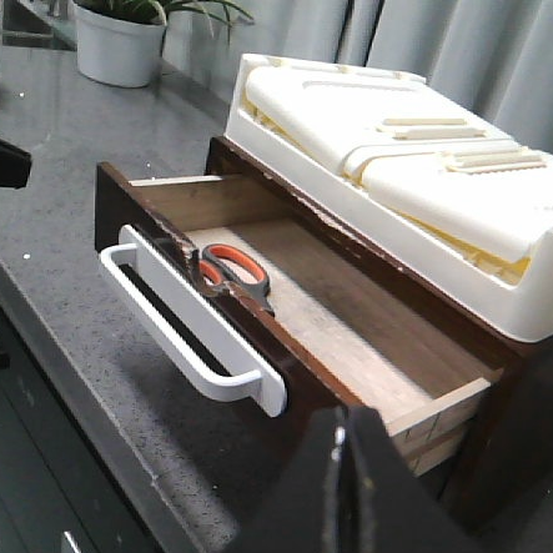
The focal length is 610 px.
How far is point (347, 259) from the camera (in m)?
0.452
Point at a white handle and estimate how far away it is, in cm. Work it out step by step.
Location: (255, 380)
Opposite edges: (167, 353), (212, 309)
Apparent size = sqrt((212 - 167)^2 + (353 - 309)^2) = 63 px
Physical size: about 3.8 cm
Depth = focal length * physical size / apparent size = 610 * 3.8 / 63 = 36.8 cm
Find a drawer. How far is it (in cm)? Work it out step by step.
Location: (355, 336)
Opposite edges: (99, 181), (460, 440)
Apparent size = sqrt((460 - 99)^2 + (440 - 181)^2) = 444 px
Physical size: about 33.0 cm
Depth = focal length * physical size / apparent size = 610 * 33.0 / 444 = 45.3 cm
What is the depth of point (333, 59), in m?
1.110
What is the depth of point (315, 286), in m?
0.535
